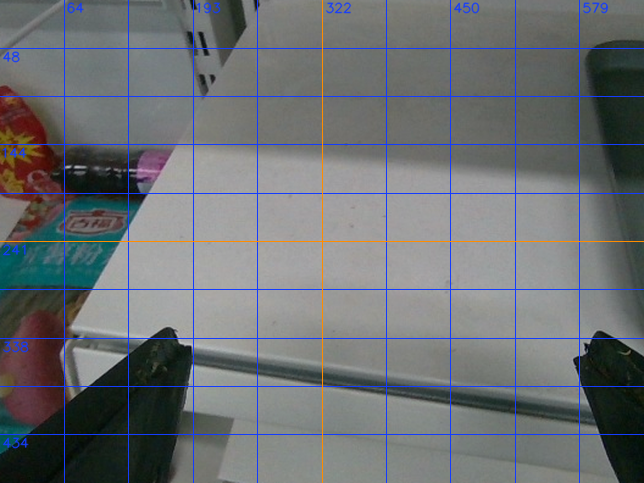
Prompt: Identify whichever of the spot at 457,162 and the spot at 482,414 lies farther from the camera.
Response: The spot at 457,162, it's more distant.

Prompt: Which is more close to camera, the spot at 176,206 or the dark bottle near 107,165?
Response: The spot at 176,206, it seems.

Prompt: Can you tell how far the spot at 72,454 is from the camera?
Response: I'd estimate 6.8 centimetres.

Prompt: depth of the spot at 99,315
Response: Somewhere near 24.7 centimetres.

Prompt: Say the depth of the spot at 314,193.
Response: Around 29.0 centimetres.

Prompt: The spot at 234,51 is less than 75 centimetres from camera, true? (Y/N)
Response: Y

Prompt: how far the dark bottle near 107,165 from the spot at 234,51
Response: That's roughly 29.2 centimetres.

